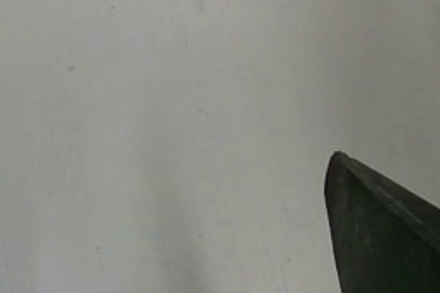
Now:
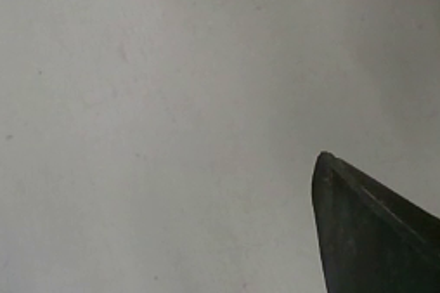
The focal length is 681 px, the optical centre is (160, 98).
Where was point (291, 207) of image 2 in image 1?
hidden
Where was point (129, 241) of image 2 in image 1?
[178, 195]
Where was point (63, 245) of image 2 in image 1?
[111, 187]
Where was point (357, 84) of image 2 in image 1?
[436, 77]
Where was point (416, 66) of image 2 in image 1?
out of view
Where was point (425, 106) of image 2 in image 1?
out of view
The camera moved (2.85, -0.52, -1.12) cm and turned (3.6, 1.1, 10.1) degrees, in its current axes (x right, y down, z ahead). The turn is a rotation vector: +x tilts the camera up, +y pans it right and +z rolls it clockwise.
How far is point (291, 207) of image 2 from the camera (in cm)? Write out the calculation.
Match in image 1: hidden, so can't triangulate
Depth by eye ≈ 34.6 cm
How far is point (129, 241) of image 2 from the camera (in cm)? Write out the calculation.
Match in image 1: (178, 195)
Lens distortion: small
Without the rotation = (178, 195) rotated by (-3.6, -1.1, -10.1) degrees = (186, 235)
Disparity in x = 186 − 129 = 57 px
Pixels from centre = 186 − 160 = 26 px
Depth = (focal length × move right − pixels from centre × move ahead) ÷ disparity = (681 × 2.85 − 26 × (-1.12)) ÷ 57 = (1940.85 − (-29.12)) ÷ 57 = 1969.97 ÷ 57 = 34.6 cm
